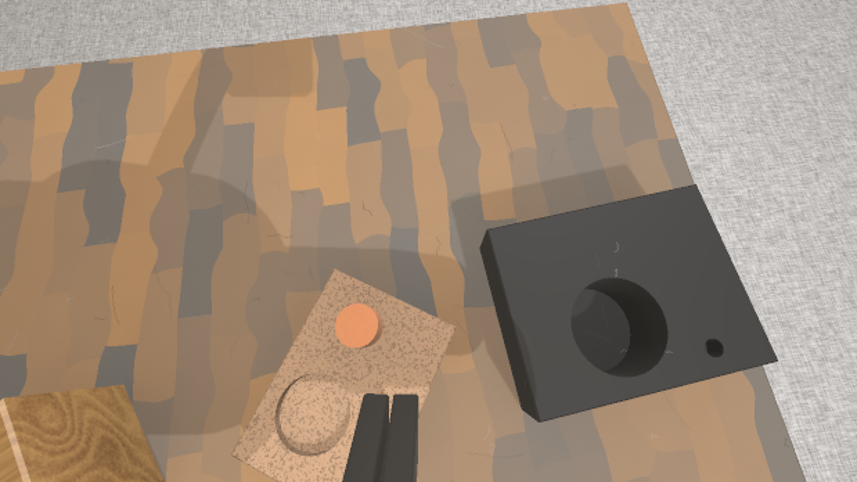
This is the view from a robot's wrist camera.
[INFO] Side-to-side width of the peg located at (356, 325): 1.4 centimetres
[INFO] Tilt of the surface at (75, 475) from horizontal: 90 degrees
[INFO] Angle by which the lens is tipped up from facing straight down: 15 degrees
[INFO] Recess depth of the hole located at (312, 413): 0.4 centimetres
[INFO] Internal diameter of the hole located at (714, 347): 0.6 centimetres
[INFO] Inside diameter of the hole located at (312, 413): 2.5 centimetres
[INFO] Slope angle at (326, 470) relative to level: 0 degrees
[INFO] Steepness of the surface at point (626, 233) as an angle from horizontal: 0 degrees
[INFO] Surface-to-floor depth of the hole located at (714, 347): 0.8 centimetres
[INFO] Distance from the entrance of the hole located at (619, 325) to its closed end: 2.7 centimetres
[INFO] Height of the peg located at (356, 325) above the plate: 1.1 centimetres
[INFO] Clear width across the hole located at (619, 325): 3.1 centimetres
